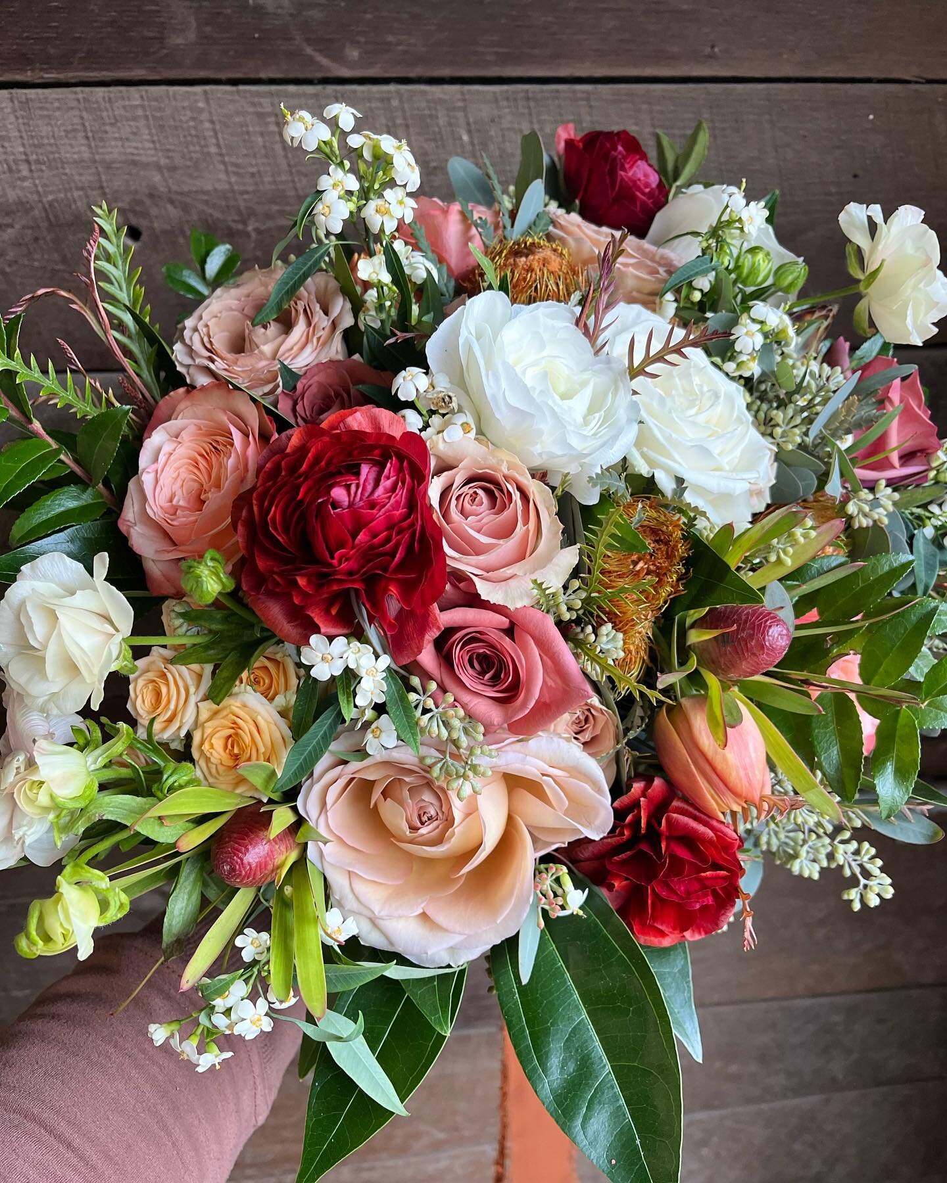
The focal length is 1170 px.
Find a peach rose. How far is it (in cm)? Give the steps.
Location: (445, 840)
Edge pixels: (322, 869), (609, 804)
Apparent span = sqrt((609 - 322)^2 + (869 - 804)^2) = 294 px
Actual span: about 9.5 cm
Distance = focal length * actual span / apparent span = 1170 * 9.5 / 294 = 37.8 cm
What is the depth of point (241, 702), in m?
0.371
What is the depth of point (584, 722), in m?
0.396
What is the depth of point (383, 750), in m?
0.369
